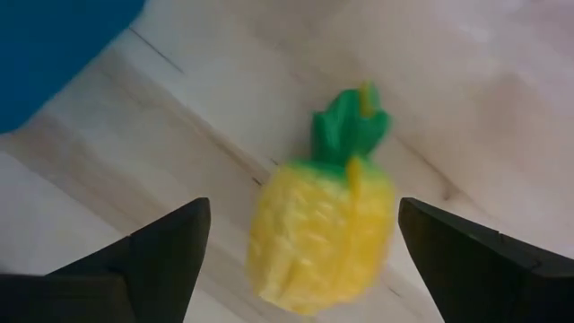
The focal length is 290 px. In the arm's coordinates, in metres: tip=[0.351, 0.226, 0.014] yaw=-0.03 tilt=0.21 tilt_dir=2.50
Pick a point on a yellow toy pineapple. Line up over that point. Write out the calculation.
Yellow toy pineapple: at (324, 223)
Where the gripper would land: (313, 210)
Offset right in the image ≈ 0.005 m
Offset up in the image ≈ 0.003 m
Image right, in the arm's axes = (cos(yaw), sin(yaw)) = (cos(-0.03), sin(-0.03)) = (1.000, -0.030)
Image up, in the arm's axes = (-sin(yaw), cos(yaw)) = (0.030, 1.000)
Move = offset right * image right + offset up * image up = 0.005 * (1.000, -0.030) + 0.003 * (0.030, 1.000) = (0.005, 0.003) m
New position = tip + move = (0.351, 0.226) + (0.005, 0.003) = (0.356, 0.229) m
Length of the move = sqrt(0.005^2 + 0.003^2) = 0.006 m
Lined up to begin with (within 0.02 m)? 0.006 < 0.02, so yes
